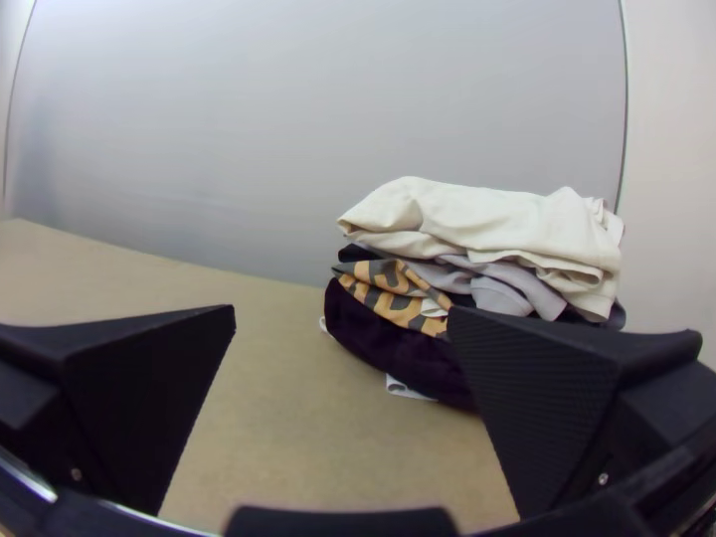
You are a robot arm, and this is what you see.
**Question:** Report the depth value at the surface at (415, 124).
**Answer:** Looks like 24 in.

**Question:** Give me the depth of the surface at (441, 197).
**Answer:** It's 14 in away.

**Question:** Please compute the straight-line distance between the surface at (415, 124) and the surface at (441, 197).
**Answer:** Approximately 13 in.

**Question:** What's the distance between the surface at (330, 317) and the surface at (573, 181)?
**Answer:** Around 24 in.

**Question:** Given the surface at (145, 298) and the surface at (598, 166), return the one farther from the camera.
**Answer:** That's the surface at (598, 166).

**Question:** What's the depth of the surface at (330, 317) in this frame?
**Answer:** 16 in.

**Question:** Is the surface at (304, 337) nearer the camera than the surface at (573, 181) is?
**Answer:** Yes

